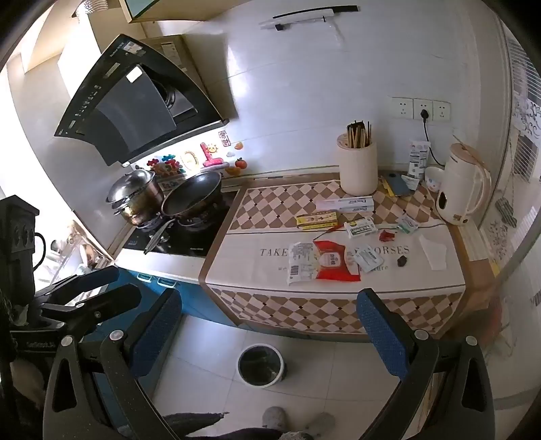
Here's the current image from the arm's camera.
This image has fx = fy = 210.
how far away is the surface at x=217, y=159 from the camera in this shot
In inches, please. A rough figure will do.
39 inches
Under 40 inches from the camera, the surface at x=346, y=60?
yes
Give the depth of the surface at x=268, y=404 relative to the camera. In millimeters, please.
897 millimeters
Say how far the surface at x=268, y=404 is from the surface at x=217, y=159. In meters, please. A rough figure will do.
1.40 meters
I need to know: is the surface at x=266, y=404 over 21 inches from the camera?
yes
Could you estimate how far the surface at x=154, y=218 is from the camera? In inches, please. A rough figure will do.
40 inches
